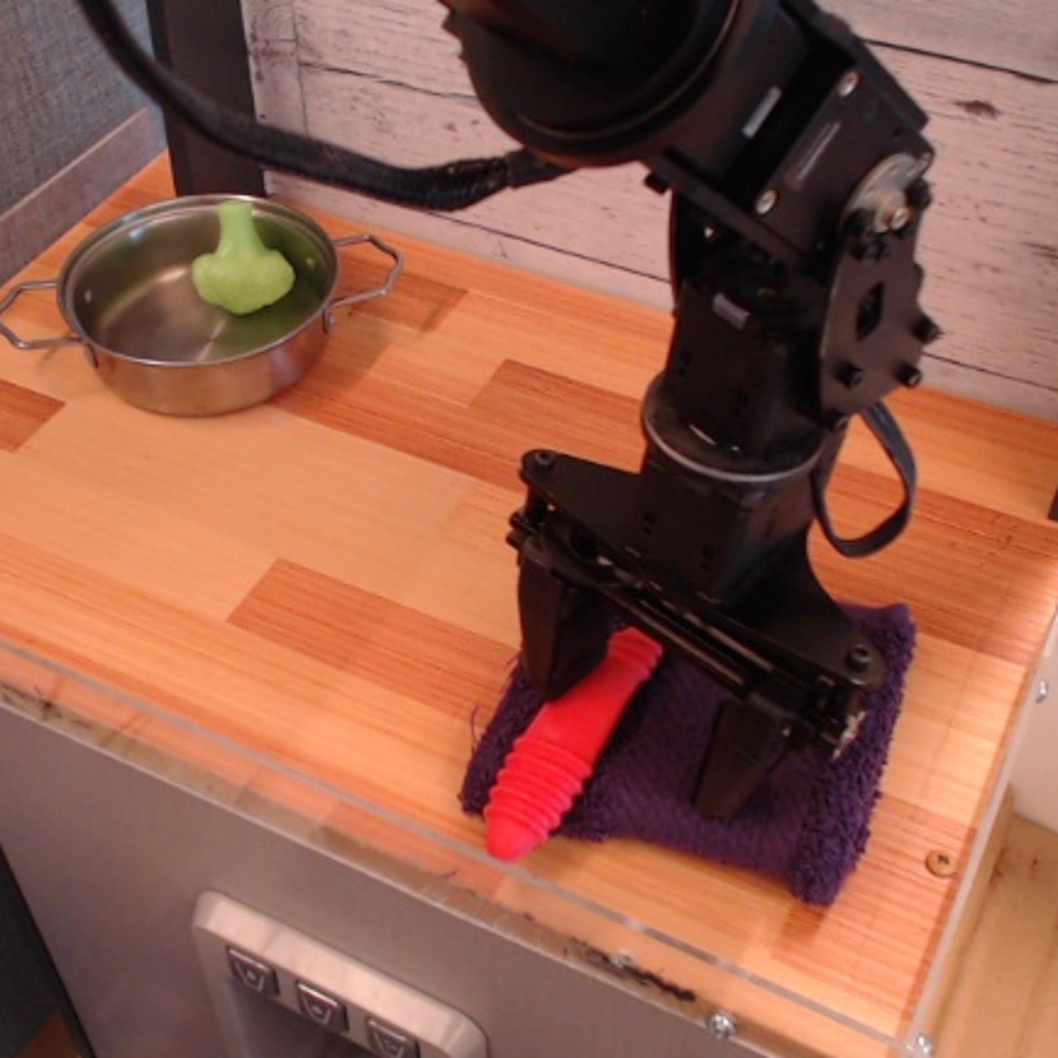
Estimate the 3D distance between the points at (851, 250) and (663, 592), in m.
0.107
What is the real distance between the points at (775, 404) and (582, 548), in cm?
9.0
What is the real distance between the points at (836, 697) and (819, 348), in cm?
9.5
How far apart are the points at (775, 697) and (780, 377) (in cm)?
8.6
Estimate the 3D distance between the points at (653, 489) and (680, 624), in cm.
4.4
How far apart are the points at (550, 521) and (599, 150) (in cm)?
17.1
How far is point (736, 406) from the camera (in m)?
0.305
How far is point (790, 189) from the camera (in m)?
0.248
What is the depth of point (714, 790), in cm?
37.2
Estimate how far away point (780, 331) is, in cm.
28.9
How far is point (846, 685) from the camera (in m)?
0.333
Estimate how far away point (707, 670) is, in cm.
36.4
